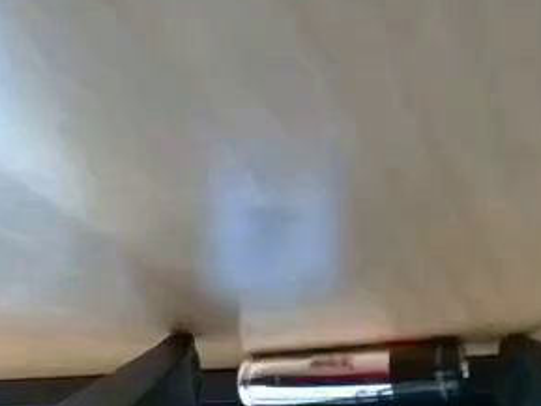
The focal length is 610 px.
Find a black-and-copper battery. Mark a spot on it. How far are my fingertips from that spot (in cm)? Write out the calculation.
Where the fingertips would meet: pixel (352, 368), depth ≈ 10.9 cm
Black-and-copper battery: pixel (418, 369), depth ≈ 10.7 cm
Ahead = object depth − fingertip depth = 10.7 − 10.9 = -0.2 cm
Right of the fingertips ≈ 1.1 cm
Down from the fingertips ≈ 0.0 cm
Total distance = √(ahead² + right² + down²) = √((-0.2)² + 1.1² + 0.0²) = 1.1 cm
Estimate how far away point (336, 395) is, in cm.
11.2
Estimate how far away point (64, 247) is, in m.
0.09
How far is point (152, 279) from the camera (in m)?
0.09
